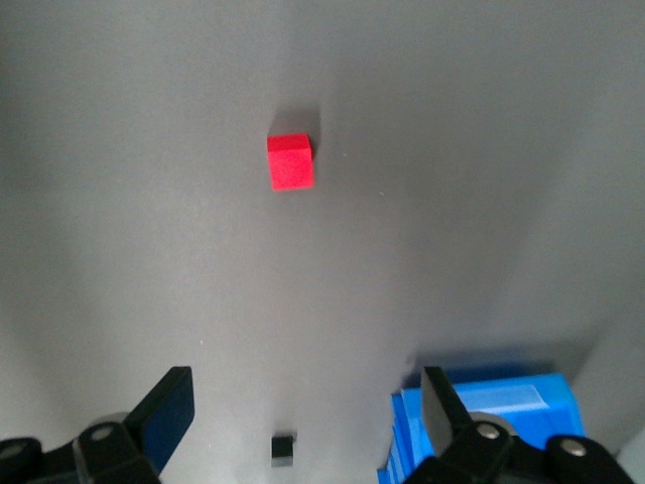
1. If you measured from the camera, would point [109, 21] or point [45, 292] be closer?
point [109, 21]
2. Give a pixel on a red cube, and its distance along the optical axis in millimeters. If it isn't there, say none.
[289, 160], 318mm
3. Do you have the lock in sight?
no
